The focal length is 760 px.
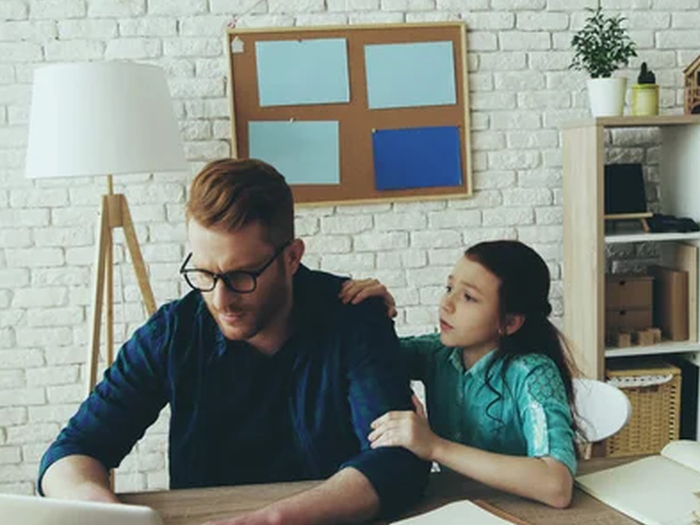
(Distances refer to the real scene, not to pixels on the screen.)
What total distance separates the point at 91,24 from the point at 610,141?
215cm

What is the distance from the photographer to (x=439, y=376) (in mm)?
1794

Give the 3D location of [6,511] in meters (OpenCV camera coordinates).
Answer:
(-0.43, 0.31, 0.99)

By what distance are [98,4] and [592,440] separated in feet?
7.97

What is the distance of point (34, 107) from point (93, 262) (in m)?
0.72

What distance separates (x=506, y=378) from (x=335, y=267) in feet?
5.33

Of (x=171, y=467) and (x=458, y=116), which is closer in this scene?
(x=171, y=467)

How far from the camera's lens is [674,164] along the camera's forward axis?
3001 mm

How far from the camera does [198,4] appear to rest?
302 cm

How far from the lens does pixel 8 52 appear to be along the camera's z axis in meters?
3.01

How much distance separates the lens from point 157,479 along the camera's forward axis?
3.20 m

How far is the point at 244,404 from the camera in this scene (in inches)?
64.0

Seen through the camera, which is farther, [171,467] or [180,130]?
[180,130]

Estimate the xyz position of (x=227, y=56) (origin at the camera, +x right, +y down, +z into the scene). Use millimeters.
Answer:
(-478, -811, 3014)

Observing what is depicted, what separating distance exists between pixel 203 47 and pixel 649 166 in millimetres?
1924

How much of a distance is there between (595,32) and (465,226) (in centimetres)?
94

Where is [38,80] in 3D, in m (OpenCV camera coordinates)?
(-1.02, -0.60, 2.59)

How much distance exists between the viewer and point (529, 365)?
156 cm

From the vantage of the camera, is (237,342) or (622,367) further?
(622,367)

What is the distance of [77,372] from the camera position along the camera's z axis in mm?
3154

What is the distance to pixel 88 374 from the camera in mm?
2669
